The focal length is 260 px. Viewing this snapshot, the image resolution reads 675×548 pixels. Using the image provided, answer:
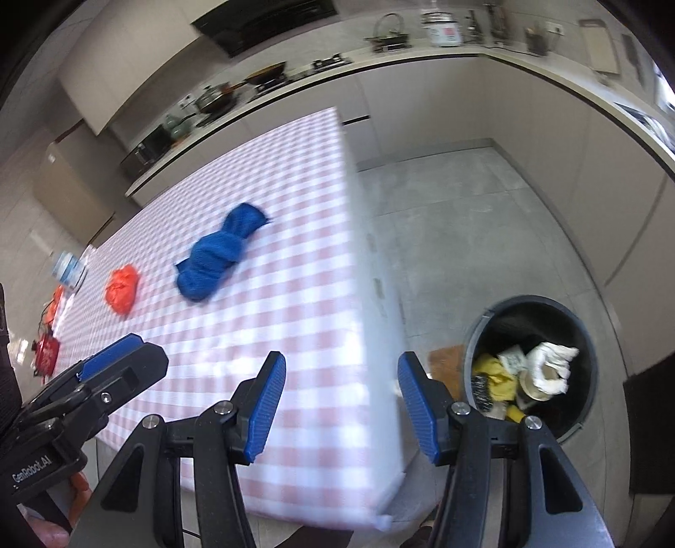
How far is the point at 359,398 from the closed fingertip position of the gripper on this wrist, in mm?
51

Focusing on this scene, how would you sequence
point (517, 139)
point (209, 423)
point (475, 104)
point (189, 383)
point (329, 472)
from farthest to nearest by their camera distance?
1. point (475, 104)
2. point (517, 139)
3. point (189, 383)
4. point (329, 472)
5. point (209, 423)

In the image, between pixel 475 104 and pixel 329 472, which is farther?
pixel 475 104

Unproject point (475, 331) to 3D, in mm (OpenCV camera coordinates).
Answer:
(200, 61, 343)

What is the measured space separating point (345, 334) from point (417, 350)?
919 mm

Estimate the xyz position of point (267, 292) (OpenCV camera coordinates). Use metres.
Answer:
(-0.069, 0.002, 0.242)

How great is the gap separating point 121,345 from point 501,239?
1.453 meters

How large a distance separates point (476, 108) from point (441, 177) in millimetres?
628

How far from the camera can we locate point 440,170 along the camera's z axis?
5.089 ft

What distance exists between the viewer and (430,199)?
1.441 m

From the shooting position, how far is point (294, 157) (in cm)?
38.7

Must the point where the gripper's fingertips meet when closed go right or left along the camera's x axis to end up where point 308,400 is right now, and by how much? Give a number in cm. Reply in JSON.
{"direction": "left", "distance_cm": 2.3}

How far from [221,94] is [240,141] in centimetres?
46.2

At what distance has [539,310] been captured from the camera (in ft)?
1.088

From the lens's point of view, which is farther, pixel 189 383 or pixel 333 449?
pixel 189 383

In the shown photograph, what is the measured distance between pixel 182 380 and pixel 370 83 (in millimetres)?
1712

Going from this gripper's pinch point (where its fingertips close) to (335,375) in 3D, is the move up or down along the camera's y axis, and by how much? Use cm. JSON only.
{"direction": "down", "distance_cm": 2.4}

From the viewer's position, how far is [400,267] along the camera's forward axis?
1266 mm

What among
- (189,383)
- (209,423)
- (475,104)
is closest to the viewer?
(209,423)

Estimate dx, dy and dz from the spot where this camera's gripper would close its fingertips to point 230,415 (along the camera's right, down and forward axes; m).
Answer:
(-0.037, 0.004, -0.057)

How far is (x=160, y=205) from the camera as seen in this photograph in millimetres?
571

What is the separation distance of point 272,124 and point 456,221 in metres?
1.306

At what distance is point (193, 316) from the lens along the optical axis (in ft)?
0.867

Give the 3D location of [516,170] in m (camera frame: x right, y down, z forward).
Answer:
(1.200, -0.819, 1.318)

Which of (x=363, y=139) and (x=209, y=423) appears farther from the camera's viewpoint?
(x=363, y=139)

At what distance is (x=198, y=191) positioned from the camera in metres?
0.482

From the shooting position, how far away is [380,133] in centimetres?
152.4
